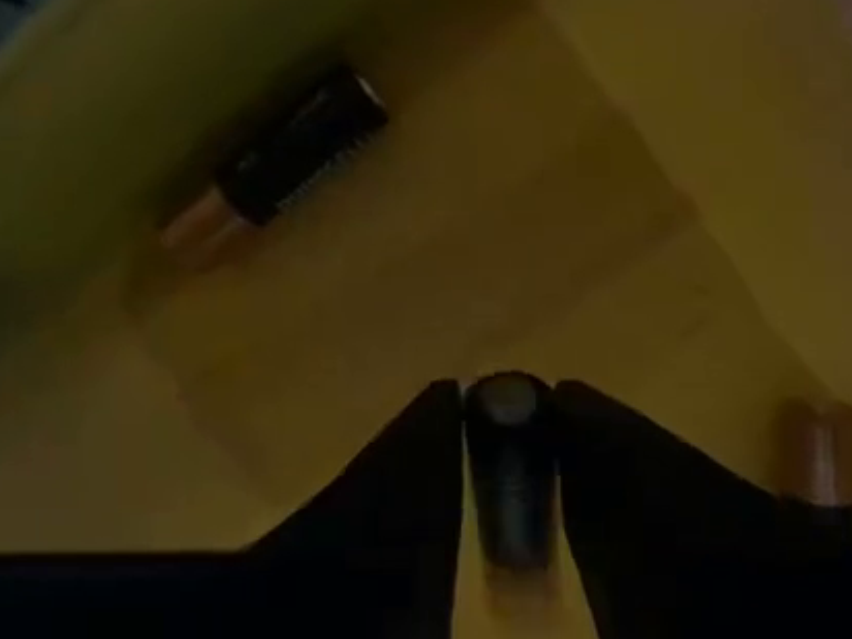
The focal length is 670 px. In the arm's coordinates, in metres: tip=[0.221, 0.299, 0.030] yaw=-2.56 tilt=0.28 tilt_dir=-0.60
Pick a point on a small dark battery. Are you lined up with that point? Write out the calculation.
Small dark battery: pixel (507, 458)
Where the gripper would land: (511, 408)
Gap right in the image ≈ 0.000 m
Gap up in the image ≈ -0.006 m
Image right, in the arm's axes = (cos(yaw), sin(yaw)) = (cos(-2.56), sin(-2.56)) = (-0.836, -0.549)
Image up, in the arm's axes = (-sin(yaw), cos(yaw)) = (0.549, -0.836)
Move = gap right * image right + gap up * image up = 0.000 * (-0.836, -0.549) + (-0.006) * (0.549, -0.836) = (-0.003, 0.005) m
Target = tip + move = (0.221, 0.299) + (-0.003, 0.005) = (0.218, 0.304) m
Length of the move = sqrt((-0.003)^2 + 0.005^2) = 0.006 m
Lined up (within 0.02 m)? 0.006 < 0.02, so yes
